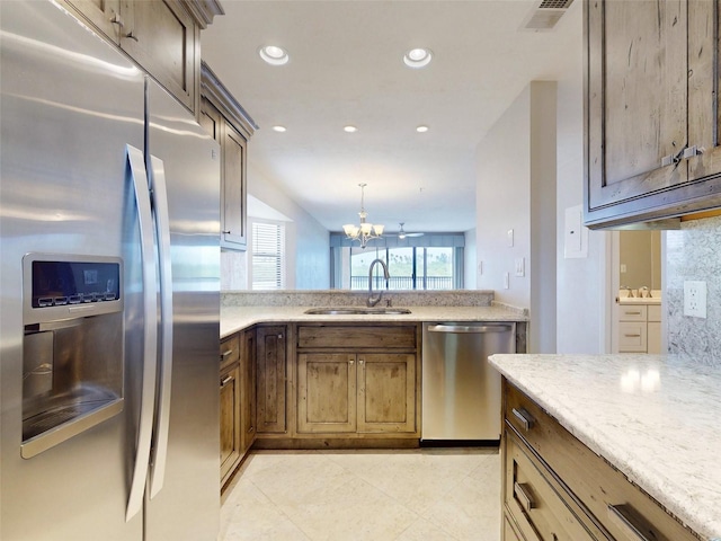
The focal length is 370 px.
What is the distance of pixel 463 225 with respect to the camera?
9602 millimetres

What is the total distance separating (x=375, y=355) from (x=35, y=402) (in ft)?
6.38

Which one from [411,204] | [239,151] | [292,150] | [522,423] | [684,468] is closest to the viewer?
[684,468]

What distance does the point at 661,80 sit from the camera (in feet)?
2.91

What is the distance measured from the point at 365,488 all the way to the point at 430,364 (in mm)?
844

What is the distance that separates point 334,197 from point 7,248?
224 inches

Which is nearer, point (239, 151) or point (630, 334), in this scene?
point (239, 151)

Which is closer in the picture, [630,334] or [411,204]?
[630,334]

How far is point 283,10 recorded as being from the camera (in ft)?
5.83

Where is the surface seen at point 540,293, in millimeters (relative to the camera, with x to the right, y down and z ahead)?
(1183, 152, 2412)

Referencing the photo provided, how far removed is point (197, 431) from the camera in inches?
50.9

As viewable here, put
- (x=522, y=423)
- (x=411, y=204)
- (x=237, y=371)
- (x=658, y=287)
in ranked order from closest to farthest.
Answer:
1. (x=522, y=423)
2. (x=237, y=371)
3. (x=658, y=287)
4. (x=411, y=204)

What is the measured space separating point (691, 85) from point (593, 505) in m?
0.92

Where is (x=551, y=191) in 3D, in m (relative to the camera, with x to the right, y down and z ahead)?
(1.26, -0.52, 2.41)

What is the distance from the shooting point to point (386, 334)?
249 centimetres

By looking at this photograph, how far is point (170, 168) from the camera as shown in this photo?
1092 millimetres

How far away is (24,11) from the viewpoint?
64cm

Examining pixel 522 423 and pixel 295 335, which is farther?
pixel 295 335

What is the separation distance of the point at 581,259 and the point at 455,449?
3063 millimetres

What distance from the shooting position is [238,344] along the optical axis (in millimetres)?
2186

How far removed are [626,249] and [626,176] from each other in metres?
4.33

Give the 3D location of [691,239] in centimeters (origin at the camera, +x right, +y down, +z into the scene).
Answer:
(110, -10, 122)

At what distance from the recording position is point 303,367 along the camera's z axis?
2.50 m
